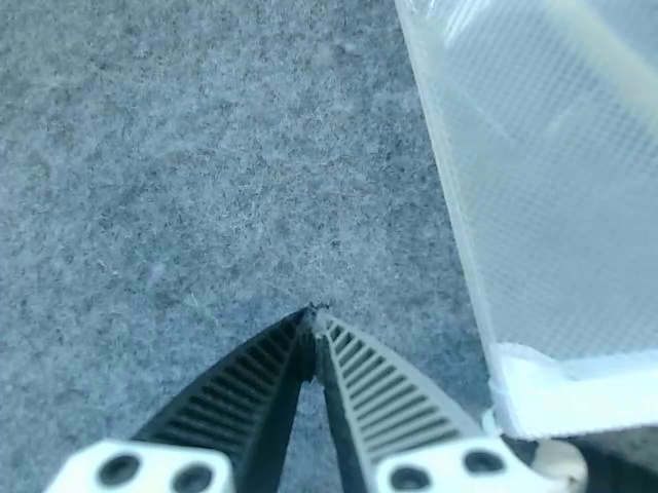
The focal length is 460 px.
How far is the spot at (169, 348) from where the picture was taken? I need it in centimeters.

around 15.5 cm

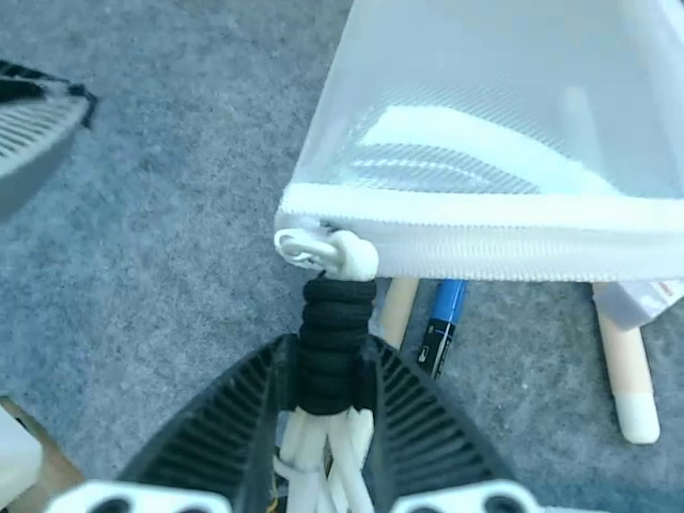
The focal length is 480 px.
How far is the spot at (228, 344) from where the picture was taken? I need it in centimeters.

around 20.1 cm

